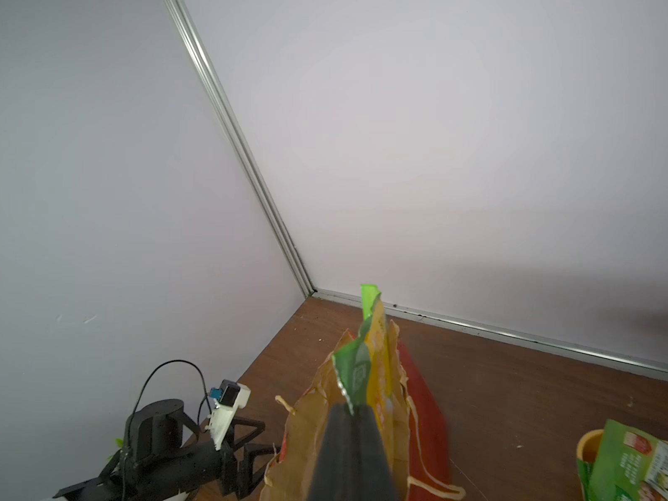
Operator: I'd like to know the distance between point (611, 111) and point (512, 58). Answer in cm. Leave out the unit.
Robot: 13.5
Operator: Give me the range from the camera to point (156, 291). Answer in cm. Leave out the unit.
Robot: 64.8
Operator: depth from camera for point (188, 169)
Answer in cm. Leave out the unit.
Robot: 66.6
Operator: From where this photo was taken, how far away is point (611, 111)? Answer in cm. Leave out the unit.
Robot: 34.6
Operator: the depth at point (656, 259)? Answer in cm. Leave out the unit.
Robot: 40.6
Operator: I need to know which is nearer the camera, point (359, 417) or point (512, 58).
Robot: point (359, 417)
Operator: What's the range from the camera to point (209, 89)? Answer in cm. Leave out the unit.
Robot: 66.9
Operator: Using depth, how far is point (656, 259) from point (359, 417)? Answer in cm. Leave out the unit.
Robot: 56.7
